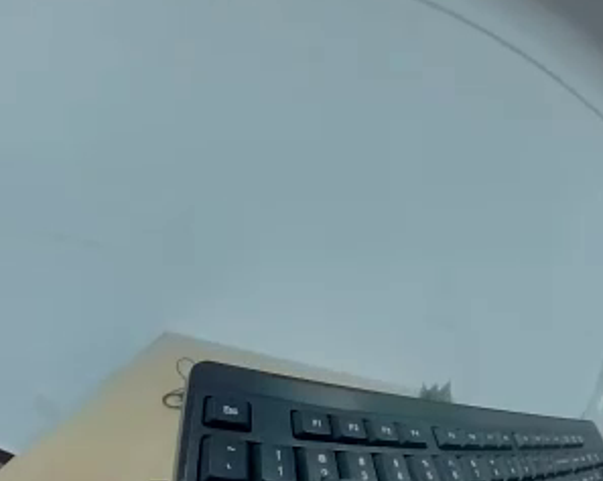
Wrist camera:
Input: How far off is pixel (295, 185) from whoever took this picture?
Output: 91.7 cm
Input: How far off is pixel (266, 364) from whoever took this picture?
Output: 77.2 cm
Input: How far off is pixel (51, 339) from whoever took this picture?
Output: 73.8 cm
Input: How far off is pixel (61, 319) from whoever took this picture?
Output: 75.2 cm
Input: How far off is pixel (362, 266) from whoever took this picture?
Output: 93.5 cm
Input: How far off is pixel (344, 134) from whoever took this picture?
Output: 95.7 cm
